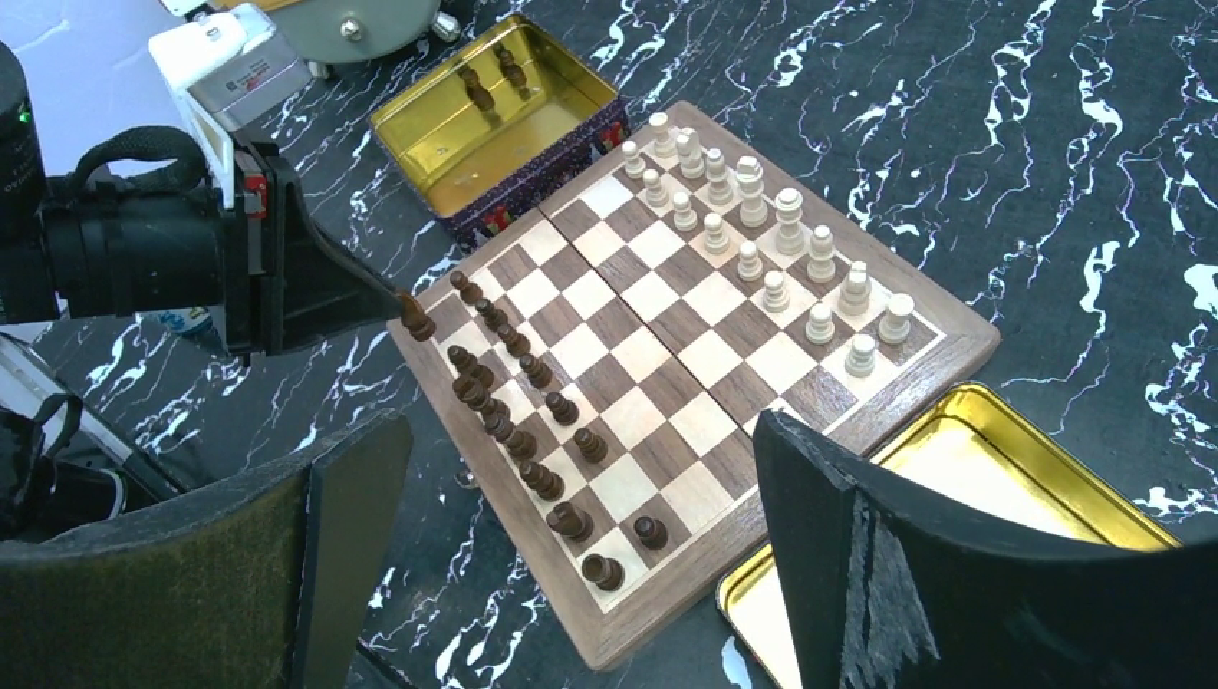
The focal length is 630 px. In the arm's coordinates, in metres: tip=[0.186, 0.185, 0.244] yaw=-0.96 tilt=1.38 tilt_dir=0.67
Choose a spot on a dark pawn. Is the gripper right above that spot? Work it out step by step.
Dark pawn: pixel (648, 527)
Going straight down, the gripper lands at: (709, 567)
Offset right in the image ≈ -0.027 m
Offset up in the image ≈ 0.018 m
Image right, in the arm's axes = (cos(yaw), sin(yaw)) = (cos(-0.96), sin(-0.96)) = (0.574, -0.819)
Image up, in the arm's axes = (-sin(yaw), cos(yaw)) = (0.819, 0.574)
Move = offset right × image right + offset up × image up = -0.027 × (0.574, -0.819) + 0.018 × (0.819, 0.574) = (-0.001, 0.032) m
Target = tip + move = (0.186, 0.185) + (-0.001, 0.032) = (0.185, 0.217) m
Length of the move = √((-0.001)² + 0.032²) = 0.032 m
Lined up (within 0.02 m)? 0.032 ≥ 0.02, so no
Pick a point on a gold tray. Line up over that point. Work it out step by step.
Gold tray: pixel (970, 451)
Going straight down, the gripper lands at: (709, 567)
Offset right in the image ≈ 0.141 m
Offset up in the image ≈ 0.054 m
Image right, in the arm's axes = (cos(yaw), sin(yaw)) = (cos(-0.96), sin(-0.96)) = (0.574, -0.819)
Image up, in the arm's axes = (-sin(yaw), cos(yaw)) = (0.819, 0.574)
Move = offset right × image right + offset up × image up = 0.141 × (0.574, -0.819) + 0.054 × (0.819, 0.574) = (0.125, -0.084) m
Target = tip + move = (0.186, 0.185) + (0.125, -0.084) = (0.311, 0.101) m
Length of the move = √(0.125² + (-0.084)²) = 0.151 m
Lined up before moving (within 0.02 m)? 0.151 ≥ 0.02, so no
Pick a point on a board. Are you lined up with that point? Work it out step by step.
Board: pixel (665, 350)
Going straight down, the gripper lands at: (709, 567)
Offset right in the image ≈ -0.016 m
Offset up in the image ≈ 0.130 m
Image right, in the arm's axes = (cos(yaw), sin(yaw)) = (cos(-0.96), sin(-0.96)) = (0.574, -0.819)
Image up, in the arm's axes = (-sin(yaw), cos(yaw)) = (0.819, 0.574)
Move = offset right × image right + offset up × image up = -0.016 × (0.574, -0.819) + 0.130 × (0.819, 0.574) = (0.097, 0.088) m
Target = tip + move = (0.186, 0.185) + (0.097, 0.088) = (0.283, 0.273) m
Length of the move = √(0.097² + 0.088²) = 0.131 m
Lined up (within 0.02 m)? 0.131 ≥ 0.02, so no
